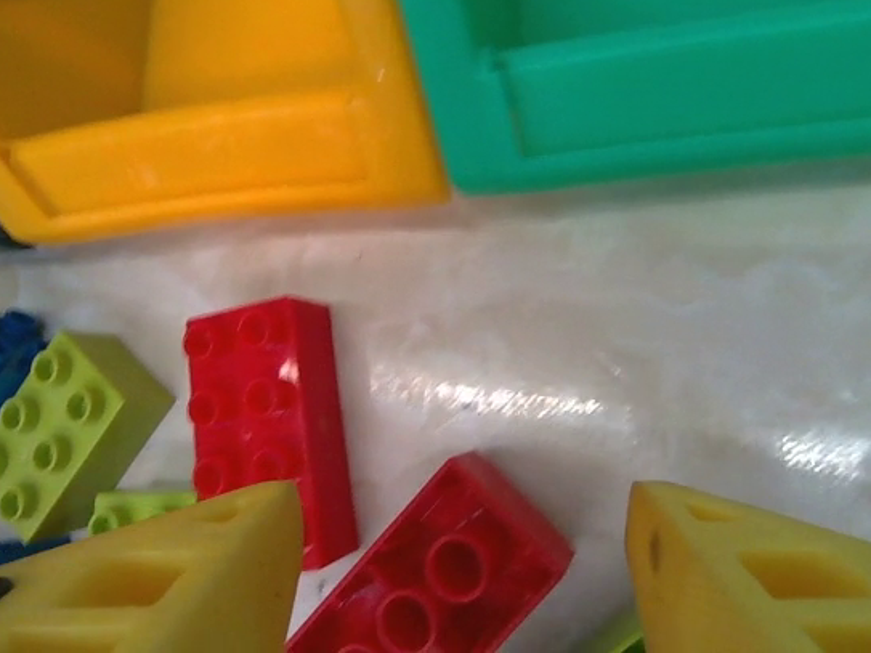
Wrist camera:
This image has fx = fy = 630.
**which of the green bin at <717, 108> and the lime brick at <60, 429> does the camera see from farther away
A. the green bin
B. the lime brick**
B

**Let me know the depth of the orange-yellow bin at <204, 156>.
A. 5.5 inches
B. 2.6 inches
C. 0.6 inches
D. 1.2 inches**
A

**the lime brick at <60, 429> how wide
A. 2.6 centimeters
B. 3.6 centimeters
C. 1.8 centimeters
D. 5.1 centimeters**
B

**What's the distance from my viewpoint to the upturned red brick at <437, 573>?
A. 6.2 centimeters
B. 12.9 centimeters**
B

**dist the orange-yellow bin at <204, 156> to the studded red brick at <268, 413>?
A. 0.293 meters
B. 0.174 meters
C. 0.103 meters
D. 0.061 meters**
D

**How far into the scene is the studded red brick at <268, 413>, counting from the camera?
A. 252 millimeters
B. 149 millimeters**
B

